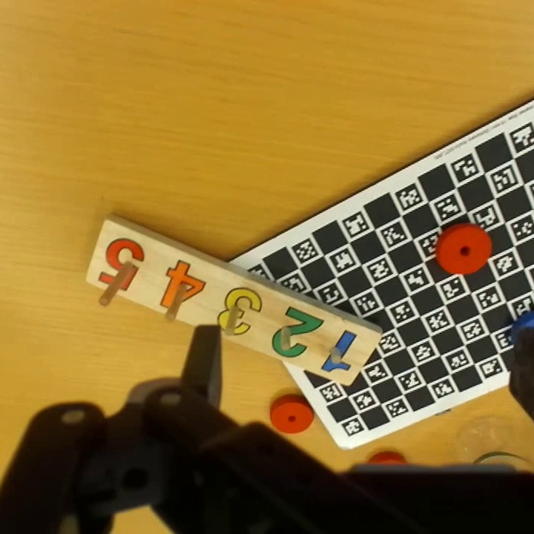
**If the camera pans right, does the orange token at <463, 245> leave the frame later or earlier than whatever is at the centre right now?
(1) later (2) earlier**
1

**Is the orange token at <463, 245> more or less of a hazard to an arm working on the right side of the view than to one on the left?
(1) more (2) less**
1

